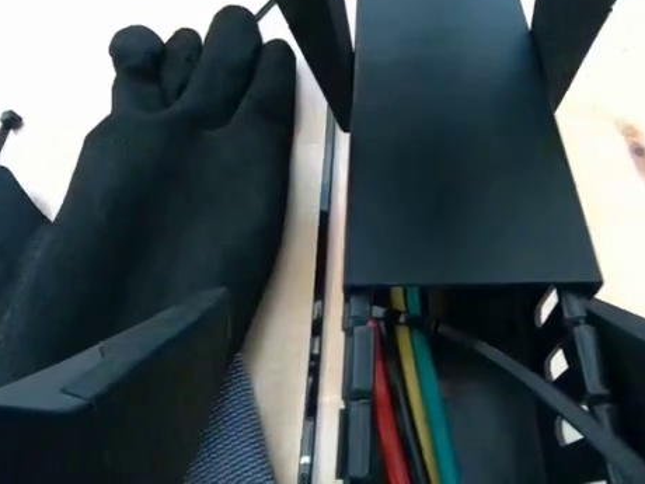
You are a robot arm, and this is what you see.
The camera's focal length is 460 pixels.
(1) Check: the slotted bar at <588, 355> lies to the left of the end effector?
Options: No | Yes
Solution: No
(2) please estimate depth for the slotted bar at <588, 355>
Options: 87 mm | 181 mm
Solution: 87 mm
